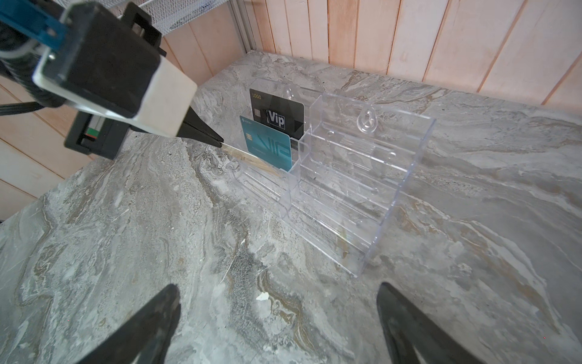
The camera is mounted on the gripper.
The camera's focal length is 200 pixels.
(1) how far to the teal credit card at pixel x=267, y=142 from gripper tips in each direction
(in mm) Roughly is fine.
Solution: 8 millimetres to the left, 13 millimetres up, 178 millimetres forward.
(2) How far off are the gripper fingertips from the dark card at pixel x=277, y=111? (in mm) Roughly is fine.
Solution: 186 millimetres.
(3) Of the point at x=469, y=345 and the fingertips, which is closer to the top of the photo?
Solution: The fingertips.
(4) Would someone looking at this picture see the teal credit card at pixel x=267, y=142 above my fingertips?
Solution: Yes.
